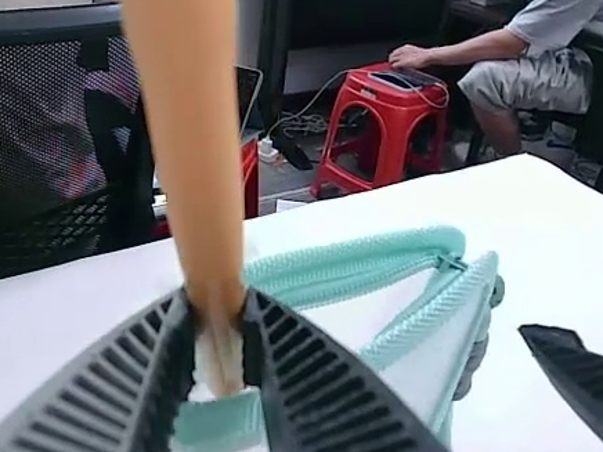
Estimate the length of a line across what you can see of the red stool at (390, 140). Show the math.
Real size ≈ 44.0 cm
Endpoints: (330, 124), (442, 155)
Size in pixels = √((442 − 330)² + (155 − 124)²) = 116 px
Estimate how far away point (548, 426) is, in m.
0.407
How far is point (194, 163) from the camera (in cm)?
10.4
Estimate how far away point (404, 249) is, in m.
0.186
